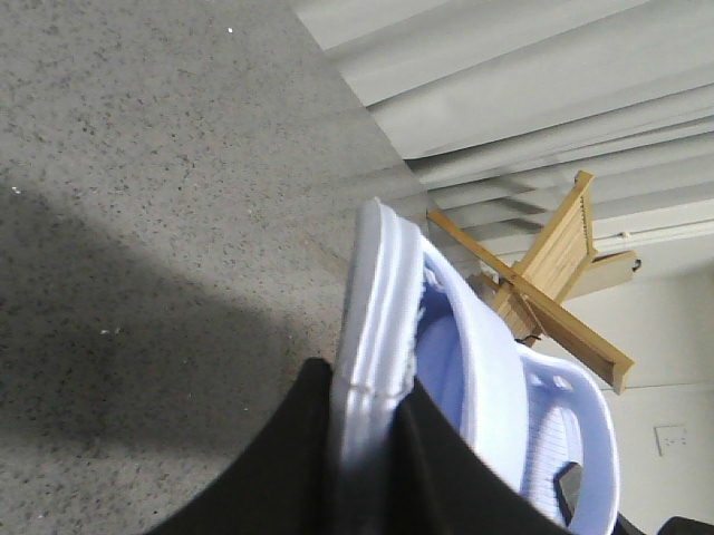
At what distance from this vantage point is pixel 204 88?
405mm

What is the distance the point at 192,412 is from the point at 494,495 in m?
0.297

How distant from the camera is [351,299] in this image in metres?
0.104

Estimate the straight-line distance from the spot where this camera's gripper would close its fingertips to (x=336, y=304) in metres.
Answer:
0.438

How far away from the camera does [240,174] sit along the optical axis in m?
0.431

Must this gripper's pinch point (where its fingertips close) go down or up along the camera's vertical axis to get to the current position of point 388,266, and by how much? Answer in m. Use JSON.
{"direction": "up", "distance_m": 0.029}

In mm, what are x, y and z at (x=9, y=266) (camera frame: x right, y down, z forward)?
(-152, 9, 243)

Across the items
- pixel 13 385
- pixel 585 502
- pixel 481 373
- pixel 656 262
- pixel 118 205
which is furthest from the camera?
pixel 656 262

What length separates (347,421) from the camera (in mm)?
91

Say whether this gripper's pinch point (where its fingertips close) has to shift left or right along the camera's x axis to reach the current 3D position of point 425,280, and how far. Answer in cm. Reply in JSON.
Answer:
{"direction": "right", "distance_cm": 2.0}

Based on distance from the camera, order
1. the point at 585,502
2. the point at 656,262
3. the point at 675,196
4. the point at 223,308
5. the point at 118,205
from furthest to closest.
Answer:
the point at 656,262
the point at 675,196
the point at 223,308
the point at 118,205
the point at 585,502

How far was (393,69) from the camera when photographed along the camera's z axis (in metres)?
0.683

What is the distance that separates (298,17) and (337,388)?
1.867ft

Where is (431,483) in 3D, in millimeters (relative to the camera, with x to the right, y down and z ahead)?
(9, 31, 71)

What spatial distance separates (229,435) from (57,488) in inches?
5.04

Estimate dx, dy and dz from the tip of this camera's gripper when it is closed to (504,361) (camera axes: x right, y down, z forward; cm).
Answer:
(4.6, 0.3, 5.5)

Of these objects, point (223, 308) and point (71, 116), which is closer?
point (71, 116)

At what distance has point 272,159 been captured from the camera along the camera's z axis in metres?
0.483

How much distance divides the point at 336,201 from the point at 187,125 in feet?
0.795

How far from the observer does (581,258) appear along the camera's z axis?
1.183 meters

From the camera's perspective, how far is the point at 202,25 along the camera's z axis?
417mm

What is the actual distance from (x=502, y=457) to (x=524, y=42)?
598 mm

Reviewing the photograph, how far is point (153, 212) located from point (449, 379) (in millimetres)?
225

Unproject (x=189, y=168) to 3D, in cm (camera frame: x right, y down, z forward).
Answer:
(-11.3, -5.2, 37.1)

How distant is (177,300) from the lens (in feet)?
1.108

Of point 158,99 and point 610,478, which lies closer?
point 610,478

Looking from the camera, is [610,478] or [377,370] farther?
[610,478]
